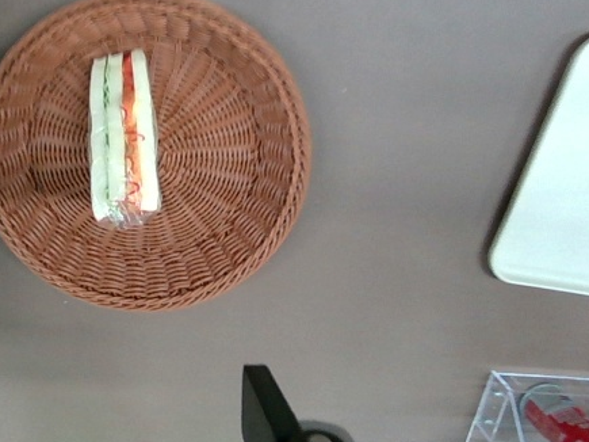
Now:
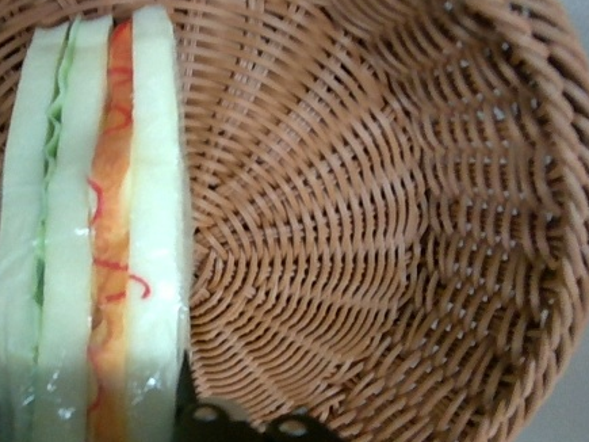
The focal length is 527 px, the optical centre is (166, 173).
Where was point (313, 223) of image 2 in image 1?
[207, 137]
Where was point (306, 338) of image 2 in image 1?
[211, 195]
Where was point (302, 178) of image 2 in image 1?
[200, 117]
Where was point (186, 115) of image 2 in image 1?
[153, 92]
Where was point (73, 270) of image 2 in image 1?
[113, 131]
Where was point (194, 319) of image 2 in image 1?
[160, 185]
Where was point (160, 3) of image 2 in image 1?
[141, 47]
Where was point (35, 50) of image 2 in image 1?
[95, 67]
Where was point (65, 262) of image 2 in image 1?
[111, 129]
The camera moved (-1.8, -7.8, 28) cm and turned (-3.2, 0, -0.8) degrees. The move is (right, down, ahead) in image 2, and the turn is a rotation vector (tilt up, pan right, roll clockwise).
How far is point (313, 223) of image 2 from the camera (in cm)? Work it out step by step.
Match in image 1: (207, 137)
Lens distortion: small
With the camera's turn undone = (207, 137) rotated by (3.2, 0, 0.8) degrees = (208, 108)
Parallax in y = 108 - 223 = -115 px
Pixels from centre = 108 - 173 = -65 px
Depth = (focal length · move down - pixels from centre · move ahead) / parallax = (527 · (-7.8) - (-65) · 28) / (-115) = (-4110.6 - (-1820)) / (-115) = -2290.6 / (-115) = 19.9 cm
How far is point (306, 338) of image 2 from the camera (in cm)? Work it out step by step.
Match in image 1: (211, 195)
Lens distortion: small
With the camera's turn undone = (211, 195) rotated by (3.2, 0, 0.8) degrees = (211, 166)
Parallax in y = 166 - 338 = -172 px
Pixels from centre = 166 - 173 = -7 px
Depth = (focal length · move down - pixels from centre · move ahead) / parallax = (527 · (-7.8) - (-7) · 28) / (-172) = (-4110.6 - (-196)) / (-172) = -3914.6 / (-172) = 22.8 cm
